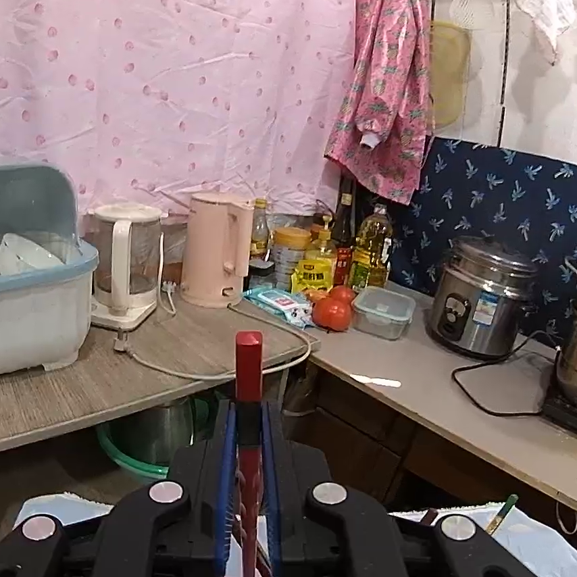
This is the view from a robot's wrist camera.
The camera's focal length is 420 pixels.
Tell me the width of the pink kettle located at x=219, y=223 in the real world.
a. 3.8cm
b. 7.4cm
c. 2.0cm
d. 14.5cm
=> d
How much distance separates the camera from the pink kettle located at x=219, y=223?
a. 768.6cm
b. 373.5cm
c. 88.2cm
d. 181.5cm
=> c
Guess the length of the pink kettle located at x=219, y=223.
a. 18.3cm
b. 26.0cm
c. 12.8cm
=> b
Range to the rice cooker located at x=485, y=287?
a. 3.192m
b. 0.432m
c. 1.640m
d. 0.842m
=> d
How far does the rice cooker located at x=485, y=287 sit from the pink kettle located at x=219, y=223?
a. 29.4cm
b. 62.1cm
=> b
